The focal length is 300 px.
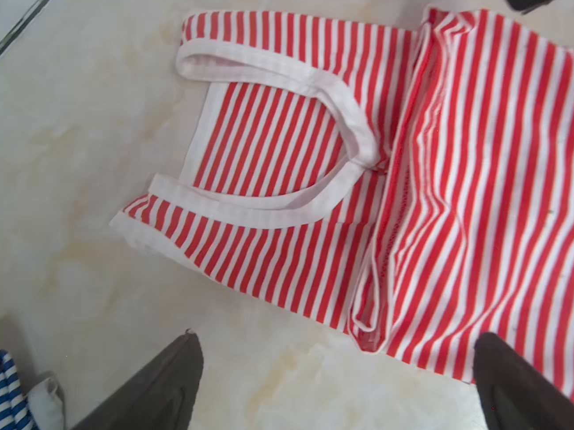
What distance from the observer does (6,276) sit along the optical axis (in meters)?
0.283

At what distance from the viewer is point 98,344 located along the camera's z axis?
9.94 inches

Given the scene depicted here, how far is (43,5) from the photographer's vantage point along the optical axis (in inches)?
11.82

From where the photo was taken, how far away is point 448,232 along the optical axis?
0.168 metres

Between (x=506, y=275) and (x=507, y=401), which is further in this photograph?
(x=506, y=275)

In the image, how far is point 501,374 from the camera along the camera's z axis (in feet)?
0.249

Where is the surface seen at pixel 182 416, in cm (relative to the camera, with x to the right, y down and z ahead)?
(-2.9, 5.4, 9.7)

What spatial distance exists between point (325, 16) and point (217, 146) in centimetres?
12.3

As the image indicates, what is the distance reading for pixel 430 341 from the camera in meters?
0.178

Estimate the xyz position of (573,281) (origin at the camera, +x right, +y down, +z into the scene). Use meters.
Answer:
(0.169, 0.037, 0.156)

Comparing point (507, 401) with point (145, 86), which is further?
point (145, 86)

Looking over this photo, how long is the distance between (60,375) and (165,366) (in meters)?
0.232

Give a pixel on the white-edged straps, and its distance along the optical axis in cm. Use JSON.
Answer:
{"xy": [271, 74], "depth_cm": 22.1}

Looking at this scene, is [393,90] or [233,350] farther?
[233,350]

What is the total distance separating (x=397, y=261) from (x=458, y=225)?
1.71 inches

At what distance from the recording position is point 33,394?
250 mm

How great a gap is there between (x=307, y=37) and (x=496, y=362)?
0.704 feet

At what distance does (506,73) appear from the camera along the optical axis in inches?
6.50
